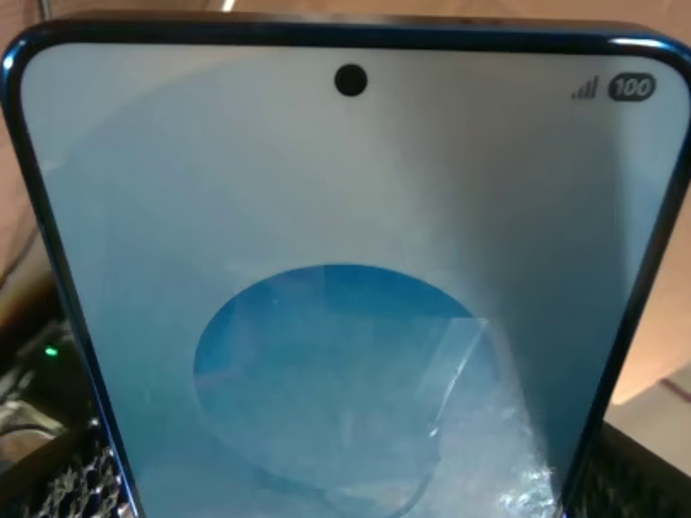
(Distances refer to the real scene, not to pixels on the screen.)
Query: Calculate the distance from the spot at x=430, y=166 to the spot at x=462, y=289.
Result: 0.02 meters
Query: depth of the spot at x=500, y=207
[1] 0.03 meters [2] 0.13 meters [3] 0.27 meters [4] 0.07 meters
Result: 4
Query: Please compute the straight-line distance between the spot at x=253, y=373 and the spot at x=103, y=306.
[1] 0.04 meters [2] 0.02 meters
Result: 2
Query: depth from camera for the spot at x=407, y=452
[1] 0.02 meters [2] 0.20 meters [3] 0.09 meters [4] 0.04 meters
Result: 3
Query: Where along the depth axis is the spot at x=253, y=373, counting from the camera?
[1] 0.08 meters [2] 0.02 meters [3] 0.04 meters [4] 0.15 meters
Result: 1
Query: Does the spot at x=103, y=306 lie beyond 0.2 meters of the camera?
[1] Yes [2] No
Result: 2
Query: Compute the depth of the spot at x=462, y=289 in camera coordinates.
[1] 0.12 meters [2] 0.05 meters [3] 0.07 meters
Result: 3
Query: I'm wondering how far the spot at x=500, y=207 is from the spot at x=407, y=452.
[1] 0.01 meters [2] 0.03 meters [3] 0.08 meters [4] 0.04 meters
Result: 4
